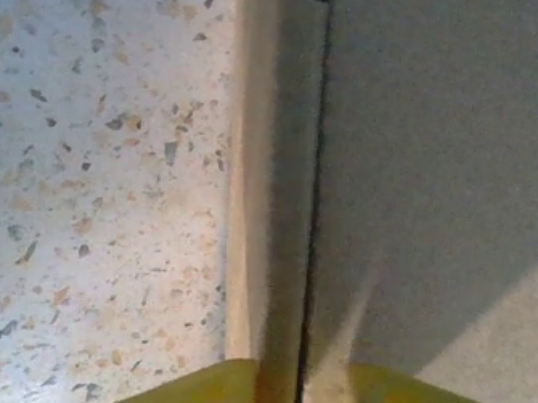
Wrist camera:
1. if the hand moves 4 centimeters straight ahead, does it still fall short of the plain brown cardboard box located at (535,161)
no
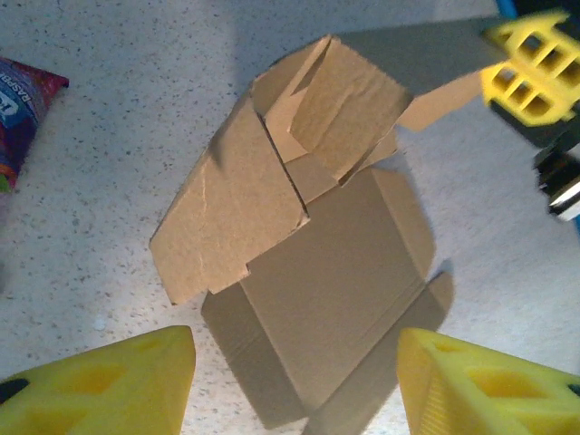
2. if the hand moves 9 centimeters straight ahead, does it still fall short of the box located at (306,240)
yes
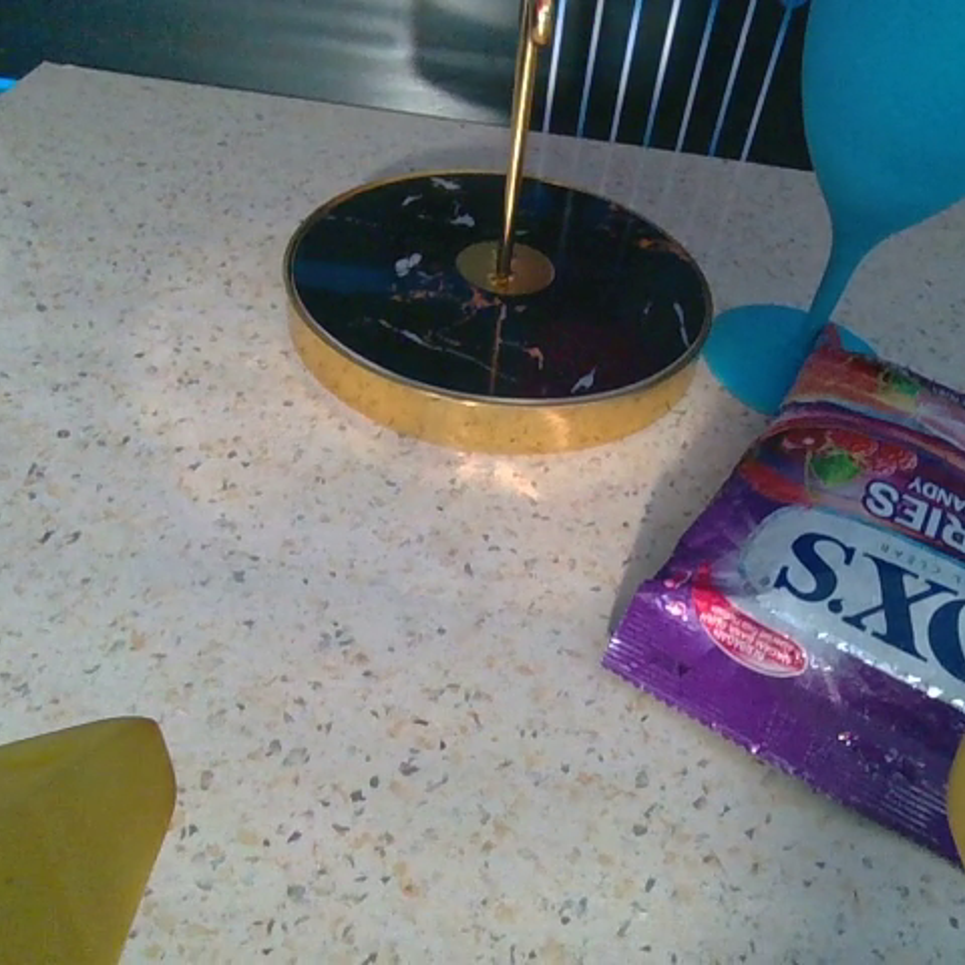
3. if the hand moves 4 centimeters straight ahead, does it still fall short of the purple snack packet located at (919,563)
yes
